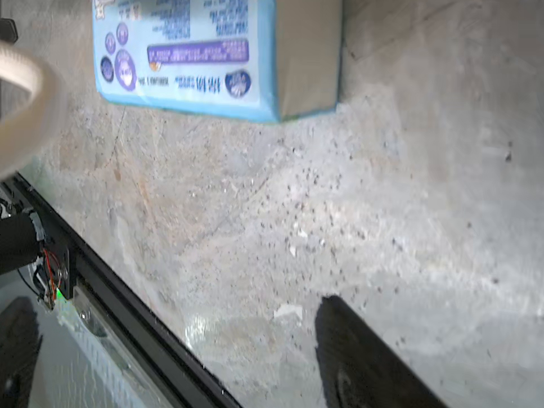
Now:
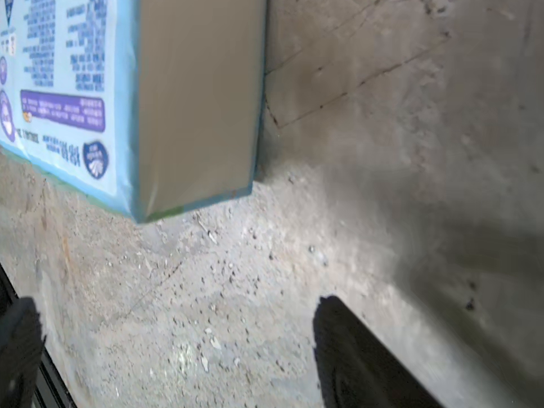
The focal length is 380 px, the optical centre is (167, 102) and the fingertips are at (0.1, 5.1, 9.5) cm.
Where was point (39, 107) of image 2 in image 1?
[172, 55]
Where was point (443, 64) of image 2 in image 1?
out of view
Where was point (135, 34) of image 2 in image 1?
out of view
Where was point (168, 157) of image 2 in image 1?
[292, 78]
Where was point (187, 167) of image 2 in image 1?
[302, 87]
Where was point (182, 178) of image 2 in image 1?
[300, 93]
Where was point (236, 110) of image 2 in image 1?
[327, 47]
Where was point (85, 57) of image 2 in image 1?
[226, 11]
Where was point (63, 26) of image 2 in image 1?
out of view
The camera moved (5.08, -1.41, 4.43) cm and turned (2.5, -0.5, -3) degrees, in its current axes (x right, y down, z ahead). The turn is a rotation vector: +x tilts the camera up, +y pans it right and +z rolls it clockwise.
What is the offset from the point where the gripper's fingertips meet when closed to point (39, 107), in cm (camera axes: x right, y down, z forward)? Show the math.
Same point in image 1: (172, 55)
Lens distortion: small
Without the rotation = (172, 55) rotated by (-2.5, 0.5, 3) degrees = (177, 72)
Disparity in x = 177 - 39 = 138 px
Pixels from centre = 177 - 167 = 10 px
Depth = (focal length * move right - pixels from centre * move ahead) / disparity = (380 * 5.08 - 10 * 4.43) / 138 = (1930.4 - 44.3) / 138 = 1886.1 / 138 = 13.7 cm
Right of the camera = (x - centre x) * depth / focal length = (39 - 167) * 13.7 / 380 = -4.6 cm
Down from the camera = (y - centre y) * depth / focal length = (107 - 102) * 13.7 / 380 = 0.2 cm
Offset = (right, down, depth) - fingertips = (-4.6, 0.2, 13.7) - (0.1, 5.1, 9.5) = (-4.7, -4.9, 4.2) cm
Between the fingers? no
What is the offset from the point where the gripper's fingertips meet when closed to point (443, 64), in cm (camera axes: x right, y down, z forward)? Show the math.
Same point in image 1: out of view, so can't triangulate
Depth: about 9.4 cm
Right of the camera = (x - centre x) * depth / focal length = (443 - 167) * 9.4 / 380 = 6.8 cm
Down from the camera = (y - centre y) * depth / focal length = (64 - 102) * 9.4 / 380 = -0.9 cm
Offset = (right, down, depth) - fingertips = (6.8, -0.9, 9.4) - (0.1, 5.1, 9.5) = (6.7, -6.0, -0.1) cm
Between the fingers? no
